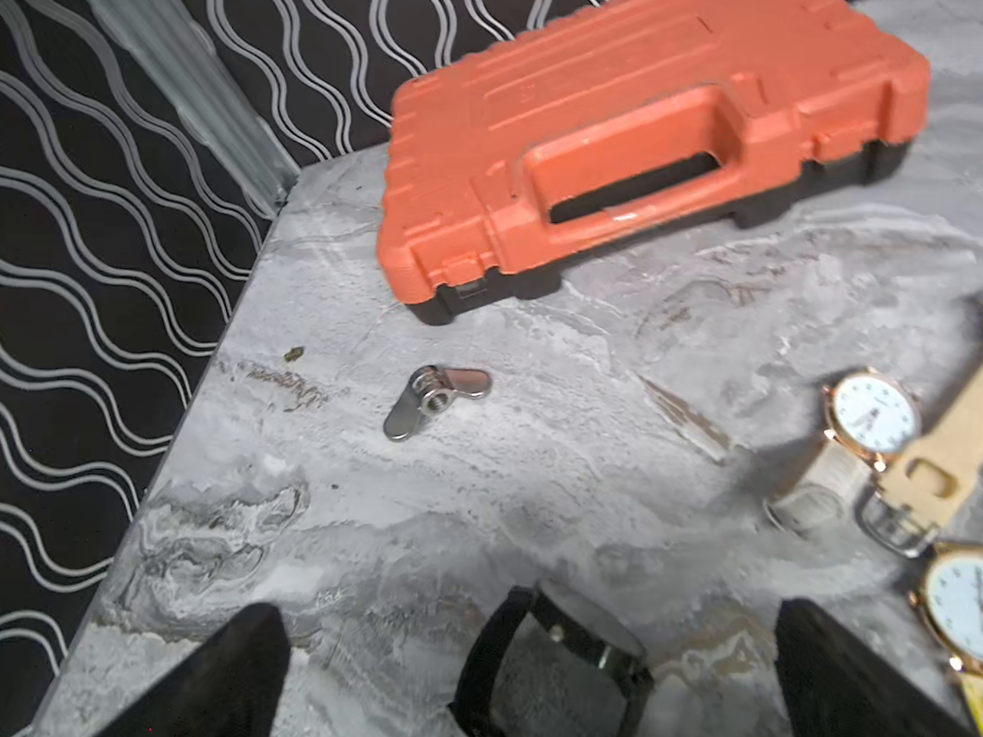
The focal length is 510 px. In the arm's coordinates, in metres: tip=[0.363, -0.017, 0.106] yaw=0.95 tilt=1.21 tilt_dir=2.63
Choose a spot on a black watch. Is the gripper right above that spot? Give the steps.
Black watch: pixel (546, 710)
Where the gripper would land: (622, 716)
Gap right in the picture ≈ -0.025 m
Gap up in the picture ≈ 0.003 m
Picture right, in the arm's axes = (cos(yaw), sin(yaw)) = (cos(0.95), sin(0.95)) = (0.582, 0.813)
Picture up, in the arm's axes = (-sin(yaw), cos(yaw)) = (-0.813, 0.582)
Move = gap right × picture right + gap up × picture up = -0.025 × (0.582, 0.813) + 0.003 × (-0.813, 0.582) = (-0.017, -0.019) m
New position = tip + move = (0.363, -0.017) + (-0.017, -0.019) = (0.346, -0.036) m
Distance to move = √((-0.017)² + (-0.019)²) = 0.025 m
Lined up (within 0.02 m)? 0.025 ≥ 0.02, so no
